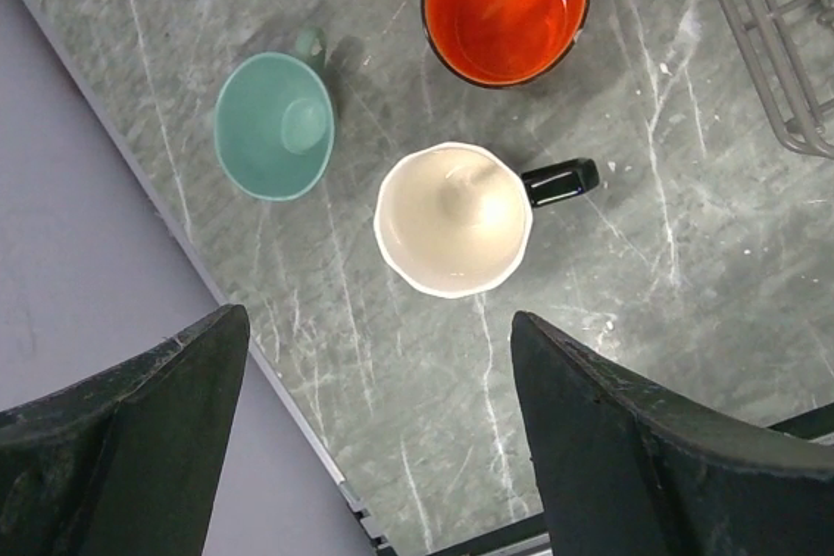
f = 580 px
<question>Which way should the mint-green cup slide to get farther from the centre of the photo, right or left?</question>
<answer>left</answer>
<question>With pixel x increasing to the right, is the image centre's x minus the mint-green cup's x-coordinate negative or positive?</question>
<answer>positive</answer>
